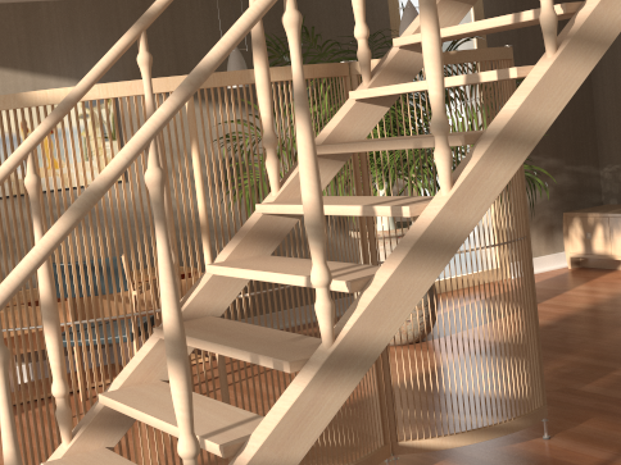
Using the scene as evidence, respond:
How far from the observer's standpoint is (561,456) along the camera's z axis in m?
4.58

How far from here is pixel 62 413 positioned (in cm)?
347

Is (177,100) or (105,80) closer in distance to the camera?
(177,100)

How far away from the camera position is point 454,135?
10.5 ft

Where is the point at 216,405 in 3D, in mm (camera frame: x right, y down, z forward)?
(-267, 490, 3214)

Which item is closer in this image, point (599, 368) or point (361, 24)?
point (361, 24)

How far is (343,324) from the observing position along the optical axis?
2.92 metres

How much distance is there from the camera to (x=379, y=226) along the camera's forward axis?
705cm

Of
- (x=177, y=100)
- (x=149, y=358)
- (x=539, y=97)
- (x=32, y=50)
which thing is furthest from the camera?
(x=32, y=50)

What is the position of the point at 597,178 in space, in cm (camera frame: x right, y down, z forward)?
(238, -45, 958)

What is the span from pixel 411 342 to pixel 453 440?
8.12 ft

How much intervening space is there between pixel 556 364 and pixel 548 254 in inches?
131

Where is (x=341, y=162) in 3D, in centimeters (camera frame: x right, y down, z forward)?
(11, -25, 397)

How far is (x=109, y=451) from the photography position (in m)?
3.48

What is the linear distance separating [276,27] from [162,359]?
470 centimetres

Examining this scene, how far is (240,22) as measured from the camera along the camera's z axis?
2.72 metres

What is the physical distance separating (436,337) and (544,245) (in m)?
2.49

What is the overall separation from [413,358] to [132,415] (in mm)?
3526

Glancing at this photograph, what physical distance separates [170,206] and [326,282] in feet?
3.12

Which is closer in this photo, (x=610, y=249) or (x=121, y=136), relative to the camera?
(x=121, y=136)

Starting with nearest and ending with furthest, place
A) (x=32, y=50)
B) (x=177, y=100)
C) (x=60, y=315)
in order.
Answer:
(x=177, y=100) → (x=60, y=315) → (x=32, y=50)

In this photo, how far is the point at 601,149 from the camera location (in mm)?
9545

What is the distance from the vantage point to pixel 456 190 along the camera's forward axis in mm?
3052
